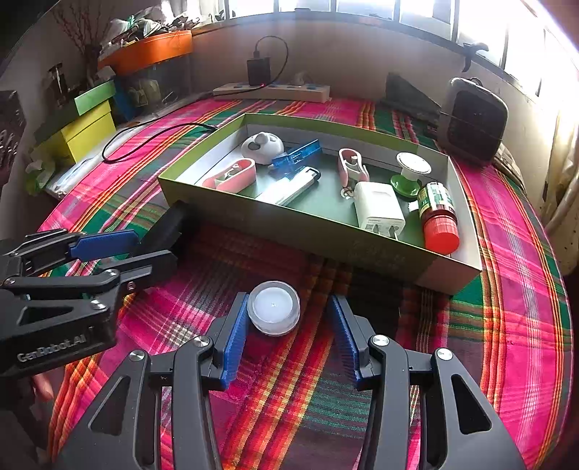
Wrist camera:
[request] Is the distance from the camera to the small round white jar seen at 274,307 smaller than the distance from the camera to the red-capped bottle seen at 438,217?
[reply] yes
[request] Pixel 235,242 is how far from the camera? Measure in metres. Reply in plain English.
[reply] Measured from the camera, pixel 235,242 is 0.155 metres away.
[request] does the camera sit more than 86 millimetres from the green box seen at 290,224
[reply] yes
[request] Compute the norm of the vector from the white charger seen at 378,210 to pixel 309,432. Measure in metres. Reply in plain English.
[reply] The white charger seen at 378,210 and pixel 309,432 are 0.143 metres apart.
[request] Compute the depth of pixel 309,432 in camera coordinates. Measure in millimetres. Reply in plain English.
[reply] The distance from the camera to pixel 309,432 is 81 millimetres.
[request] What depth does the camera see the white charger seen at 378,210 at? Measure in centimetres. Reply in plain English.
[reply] Relative to the camera, the white charger seen at 378,210 sits at a depth of 14.4 centimetres.
